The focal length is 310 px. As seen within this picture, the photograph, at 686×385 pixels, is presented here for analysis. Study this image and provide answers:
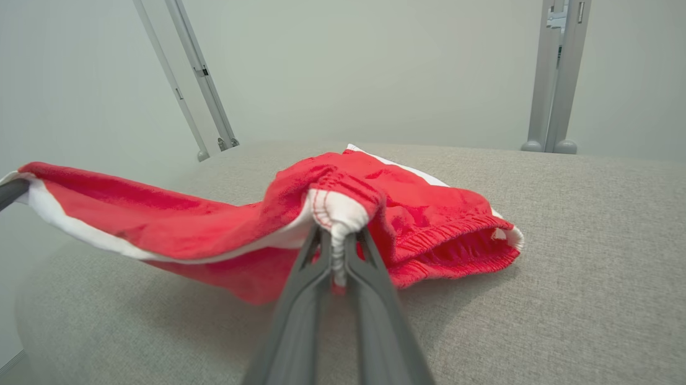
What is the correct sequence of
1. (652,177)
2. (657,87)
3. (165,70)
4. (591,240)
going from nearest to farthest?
(591,240) → (652,177) → (657,87) → (165,70)

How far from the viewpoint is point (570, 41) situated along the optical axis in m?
0.543

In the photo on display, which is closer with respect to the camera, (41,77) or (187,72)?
(41,77)

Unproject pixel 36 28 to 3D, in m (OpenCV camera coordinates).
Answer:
(-0.644, -0.347, 0.587)

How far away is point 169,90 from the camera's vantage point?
87.8cm

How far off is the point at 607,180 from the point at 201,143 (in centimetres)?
100.9

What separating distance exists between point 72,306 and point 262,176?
0.267m

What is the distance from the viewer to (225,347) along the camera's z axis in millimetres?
221

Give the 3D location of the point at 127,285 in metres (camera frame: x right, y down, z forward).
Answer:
(-0.227, 0.098, 0.305)

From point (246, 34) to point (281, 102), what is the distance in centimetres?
20.0

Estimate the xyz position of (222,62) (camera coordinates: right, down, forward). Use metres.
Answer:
(-0.369, -0.398, 0.920)

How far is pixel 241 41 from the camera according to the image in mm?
851

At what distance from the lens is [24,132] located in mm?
588

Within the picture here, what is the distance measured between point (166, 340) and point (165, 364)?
0.023 metres

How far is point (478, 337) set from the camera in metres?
0.189

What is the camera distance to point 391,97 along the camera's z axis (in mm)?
743

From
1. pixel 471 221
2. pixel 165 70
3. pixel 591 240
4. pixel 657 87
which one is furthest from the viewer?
pixel 165 70

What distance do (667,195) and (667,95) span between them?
39.6 centimetres

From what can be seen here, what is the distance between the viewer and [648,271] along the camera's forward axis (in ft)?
0.658

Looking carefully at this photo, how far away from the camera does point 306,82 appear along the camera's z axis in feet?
2.712

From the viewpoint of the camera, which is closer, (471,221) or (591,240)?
(471,221)

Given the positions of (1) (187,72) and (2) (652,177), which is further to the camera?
(1) (187,72)

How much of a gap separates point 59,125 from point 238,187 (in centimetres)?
55.1
